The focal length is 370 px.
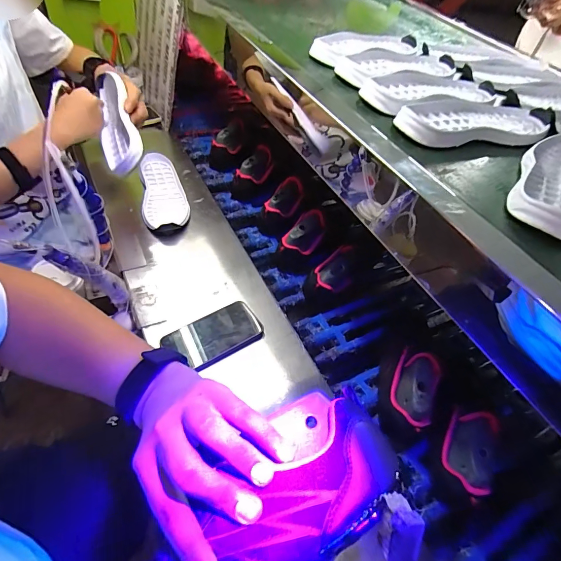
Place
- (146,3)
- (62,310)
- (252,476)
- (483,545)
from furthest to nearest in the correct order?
(146,3), (483,545), (62,310), (252,476)

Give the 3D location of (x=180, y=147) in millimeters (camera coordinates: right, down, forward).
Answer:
(-292, -386, 1073)

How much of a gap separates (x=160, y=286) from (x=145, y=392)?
0.39 metres

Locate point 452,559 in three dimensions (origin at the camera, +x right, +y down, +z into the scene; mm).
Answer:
(234, 379, 501)

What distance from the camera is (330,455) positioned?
9.23 inches

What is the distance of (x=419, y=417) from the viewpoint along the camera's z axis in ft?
1.81

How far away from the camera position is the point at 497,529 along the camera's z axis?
540 mm

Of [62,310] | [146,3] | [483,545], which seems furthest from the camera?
[146,3]

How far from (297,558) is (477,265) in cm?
61.2

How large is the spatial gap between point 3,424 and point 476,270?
1450 mm

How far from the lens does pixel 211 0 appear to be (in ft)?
3.66

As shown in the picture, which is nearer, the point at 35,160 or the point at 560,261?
the point at 560,261

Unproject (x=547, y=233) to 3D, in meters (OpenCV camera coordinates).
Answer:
(0.275, -0.049, 0.380)

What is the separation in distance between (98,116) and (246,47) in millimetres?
758

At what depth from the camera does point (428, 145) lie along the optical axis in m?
0.48

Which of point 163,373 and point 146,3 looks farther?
point 146,3

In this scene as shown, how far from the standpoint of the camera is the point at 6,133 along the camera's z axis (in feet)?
2.24

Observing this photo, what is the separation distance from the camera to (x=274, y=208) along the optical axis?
2.732ft

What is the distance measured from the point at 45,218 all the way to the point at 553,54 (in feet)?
5.60

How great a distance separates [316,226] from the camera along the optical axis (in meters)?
0.76

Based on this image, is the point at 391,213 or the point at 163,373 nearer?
the point at 163,373

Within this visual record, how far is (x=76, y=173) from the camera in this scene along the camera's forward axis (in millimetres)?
606

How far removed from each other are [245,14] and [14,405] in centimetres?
148.1
